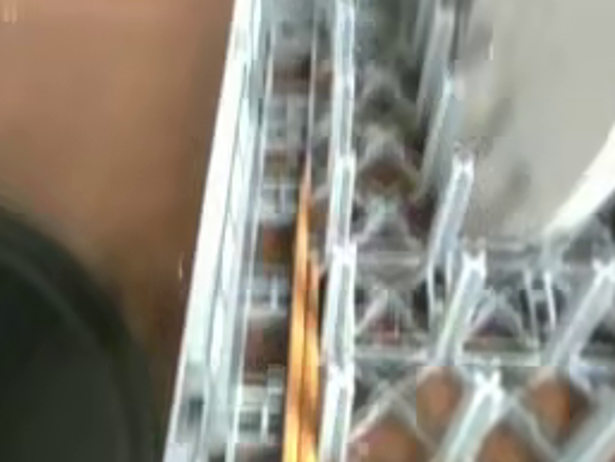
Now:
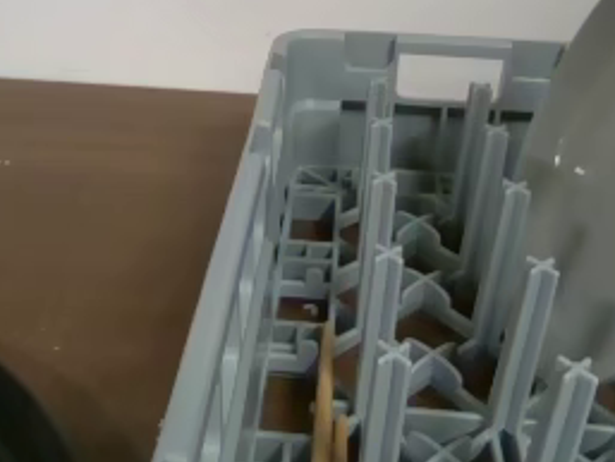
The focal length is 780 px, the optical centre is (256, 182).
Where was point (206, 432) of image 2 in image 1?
[216, 310]
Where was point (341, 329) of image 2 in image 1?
[315, 186]
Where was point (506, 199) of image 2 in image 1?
[445, 91]
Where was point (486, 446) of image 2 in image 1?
[423, 281]
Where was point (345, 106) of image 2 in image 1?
out of view
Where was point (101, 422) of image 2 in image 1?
[133, 270]
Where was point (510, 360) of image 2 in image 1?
[440, 225]
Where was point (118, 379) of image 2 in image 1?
[141, 232]
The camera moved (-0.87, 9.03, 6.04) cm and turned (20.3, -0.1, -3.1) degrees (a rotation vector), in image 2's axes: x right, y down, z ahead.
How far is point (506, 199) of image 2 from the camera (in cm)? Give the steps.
Same point in image 1: (445, 91)
Lens distortion: small
With the camera's turn undone = (445, 91) rotated by (-20.3, 0.1, 3.1) degrees = (448, 382)
Parallax in y = 382 - 199 = 183 px
Pixels from centre = 382 - 182 = 200 px
Depth = (focal length × move down - pixels from centre × move ahead) / parallax = (780 × 9.03 - 200 × 6.04) / 183 = (7043.4 - 1208) / 183 = 5835.4 / 183 = 31.9 cm
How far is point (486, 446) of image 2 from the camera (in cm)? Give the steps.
Same point in image 1: (423, 281)
Lens distortion: small
With the camera's turn undone = (423, 281) rotated by (-20.3, 0.1, 3.1) degrees = (430, 599)
Parallax in y = 599 - 446 = 153 px
Pixels from centre = 599 - 182 = 417 px
Depth = (focal length × move down - pixels from centre × move ahead) / parallax = (780 × 9.03 - 417 × 6.04) / 153 = (7043.4 - 2518.68) / 153 = 4524.72 / 153 = 29.6 cm
